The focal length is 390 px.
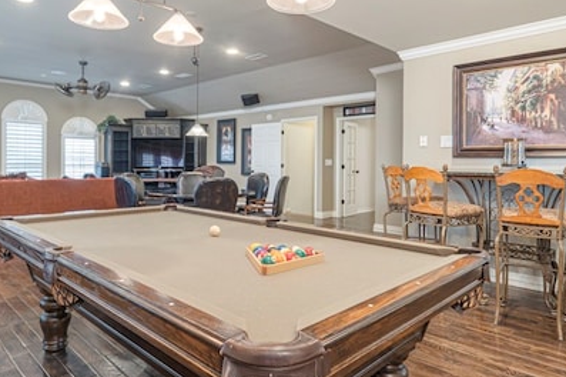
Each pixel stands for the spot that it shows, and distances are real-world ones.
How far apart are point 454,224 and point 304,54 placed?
13.7 feet

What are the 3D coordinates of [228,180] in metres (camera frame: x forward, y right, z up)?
(4.90, -0.69, 0.11)

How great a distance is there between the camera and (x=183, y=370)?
1279 millimetres

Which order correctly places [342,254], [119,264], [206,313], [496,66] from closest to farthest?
[206,313]
[119,264]
[342,254]
[496,66]

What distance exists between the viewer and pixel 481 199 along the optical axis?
13.2 feet

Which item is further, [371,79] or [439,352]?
[371,79]

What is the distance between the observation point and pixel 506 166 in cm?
376

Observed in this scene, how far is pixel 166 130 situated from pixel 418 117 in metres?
7.44

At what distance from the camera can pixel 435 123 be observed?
438 centimetres

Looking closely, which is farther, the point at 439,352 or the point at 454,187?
the point at 454,187

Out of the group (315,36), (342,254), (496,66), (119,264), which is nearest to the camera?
(119,264)

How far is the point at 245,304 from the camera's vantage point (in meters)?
1.09

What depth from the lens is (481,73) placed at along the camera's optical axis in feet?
13.0

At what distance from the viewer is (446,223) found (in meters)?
3.28

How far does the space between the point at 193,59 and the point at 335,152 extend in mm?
3459

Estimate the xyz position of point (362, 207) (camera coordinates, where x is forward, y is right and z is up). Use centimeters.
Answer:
(905, 181, -42)

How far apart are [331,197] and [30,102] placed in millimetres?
7448

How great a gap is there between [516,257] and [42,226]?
3372 millimetres

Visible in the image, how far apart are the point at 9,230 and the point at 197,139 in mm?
8642

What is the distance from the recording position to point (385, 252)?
1.77m

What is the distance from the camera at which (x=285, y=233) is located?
216 cm

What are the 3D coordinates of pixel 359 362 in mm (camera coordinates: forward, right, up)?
(1007, 189, -429)
